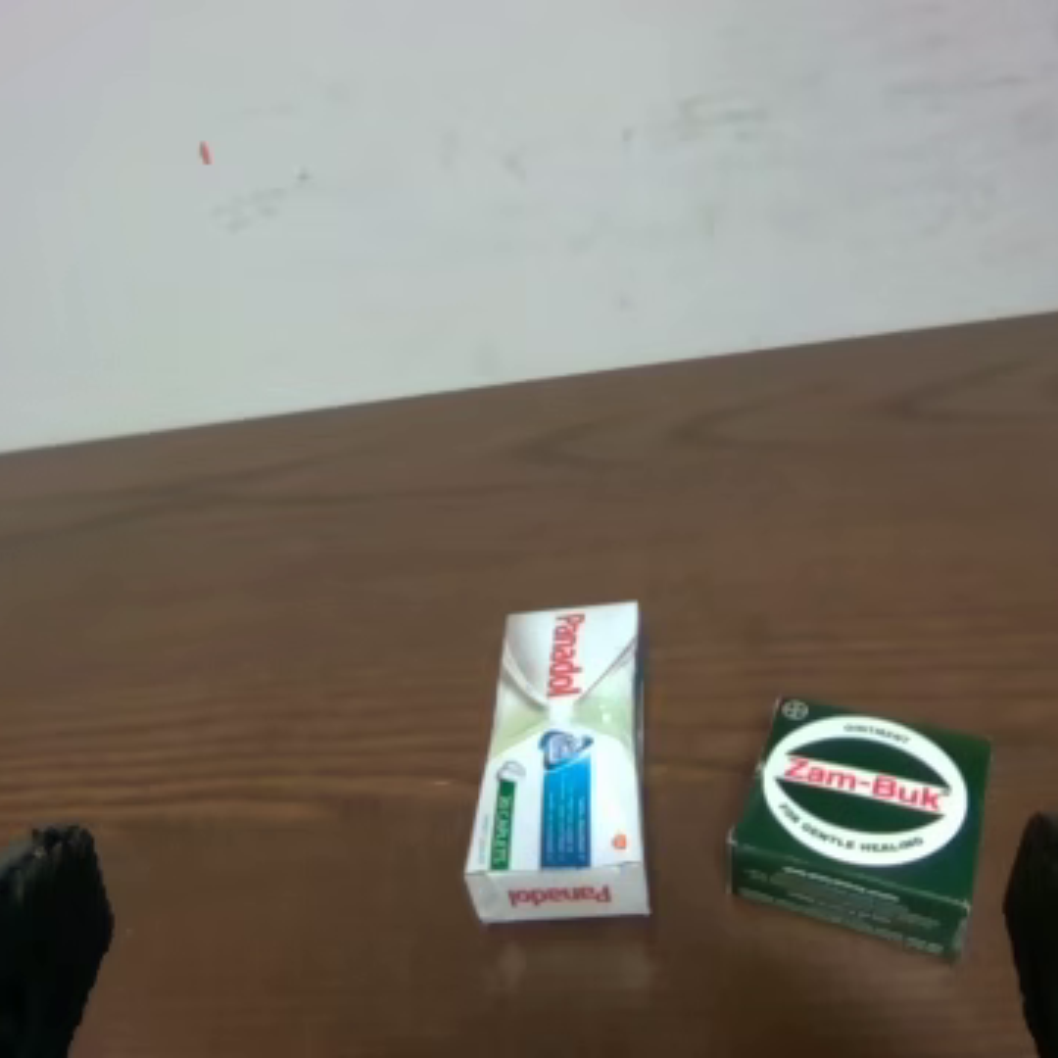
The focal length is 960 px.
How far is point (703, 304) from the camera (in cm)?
58.8
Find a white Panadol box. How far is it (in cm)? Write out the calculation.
Location: (556, 850)
Opposite edges: (487, 765), (640, 759)
Apparent size = sqrt((640 - 487)**2 + (765 - 759)**2) = 153 px
Actual size ~ 4.7 cm
Depth = focal length * actual size / apparent size = 960 * 4.7 / 153 = 29.5 cm
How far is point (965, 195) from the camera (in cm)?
55.1
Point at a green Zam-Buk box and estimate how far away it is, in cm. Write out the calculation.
Location: (856, 833)
Opposite edges: (746, 801), (976, 850)
Apparent size = sqrt((976 - 746)**2 + (850 - 801)**2) = 235 px
Actual size ~ 6.1 cm
Depth = focal length * actual size / apparent size = 960 * 6.1 / 235 = 24.9 cm
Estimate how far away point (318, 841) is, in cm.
31.7
